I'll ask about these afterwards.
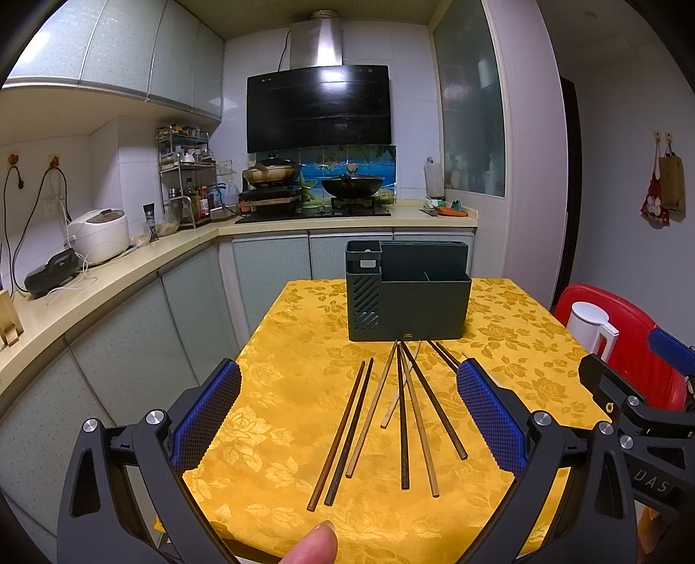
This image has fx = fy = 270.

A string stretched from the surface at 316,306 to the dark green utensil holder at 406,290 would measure 25.0 centimeters.
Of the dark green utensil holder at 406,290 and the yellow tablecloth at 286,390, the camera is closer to the yellow tablecloth.
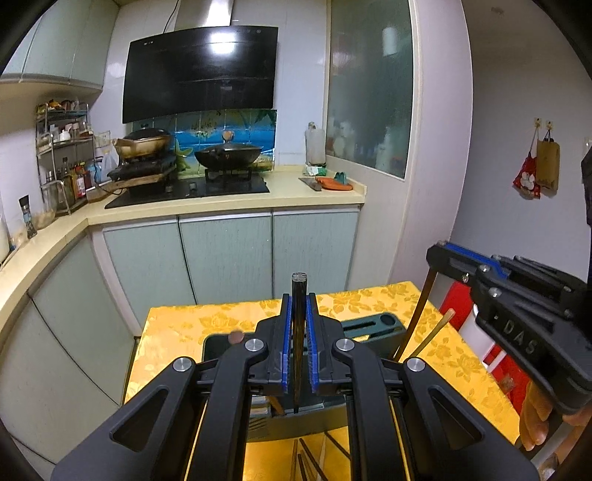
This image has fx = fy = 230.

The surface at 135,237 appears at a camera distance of 75.0 centimeters.
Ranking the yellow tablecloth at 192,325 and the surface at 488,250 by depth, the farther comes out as the surface at 488,250.
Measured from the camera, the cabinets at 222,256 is 89.7 centimeters away.
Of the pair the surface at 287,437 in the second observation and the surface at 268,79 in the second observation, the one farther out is the surface at 268,79 in the second observation.
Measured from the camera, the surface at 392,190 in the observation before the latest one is 158.2 centimeters away.
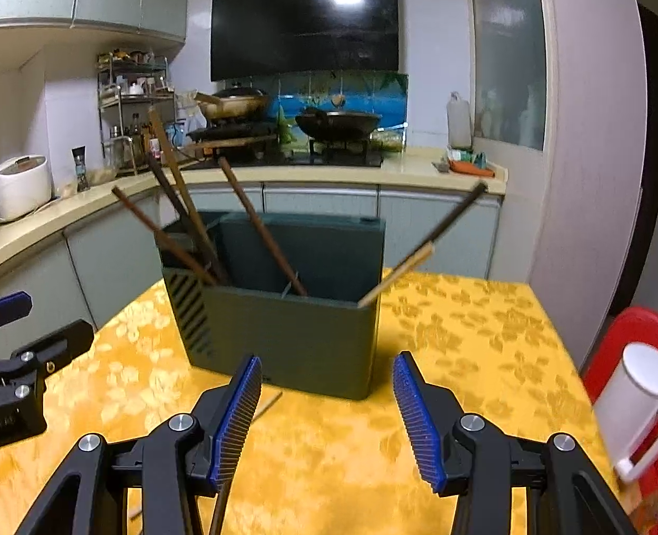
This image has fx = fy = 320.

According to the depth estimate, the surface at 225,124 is 114.3 centimeters from the camera.
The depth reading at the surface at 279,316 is 27.5 centimeters.
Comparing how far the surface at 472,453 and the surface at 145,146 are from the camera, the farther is the surface at 145,146.
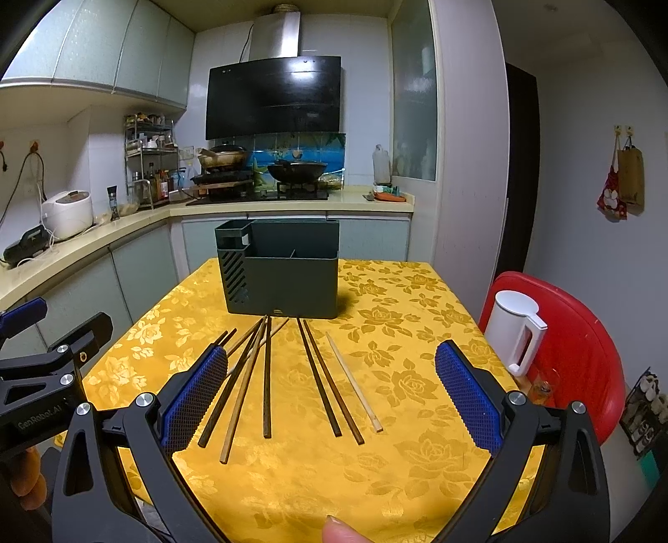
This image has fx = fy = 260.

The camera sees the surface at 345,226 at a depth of 114.4 centimeters.
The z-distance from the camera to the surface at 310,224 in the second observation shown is 93.4 centimeters.
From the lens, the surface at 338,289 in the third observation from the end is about 116.3 centimeters away.
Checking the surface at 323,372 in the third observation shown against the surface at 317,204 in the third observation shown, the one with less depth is the surface at 323,372 in the third observation shown.
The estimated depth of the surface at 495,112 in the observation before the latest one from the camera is 96.1 centimeters.
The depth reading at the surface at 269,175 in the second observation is 119.5 centimeters.
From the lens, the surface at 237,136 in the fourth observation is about 144.8 centimeters away.
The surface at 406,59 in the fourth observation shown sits 98.9 centimeters from the camera.
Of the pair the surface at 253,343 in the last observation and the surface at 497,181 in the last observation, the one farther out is the surface at 497,181 in the last observation.
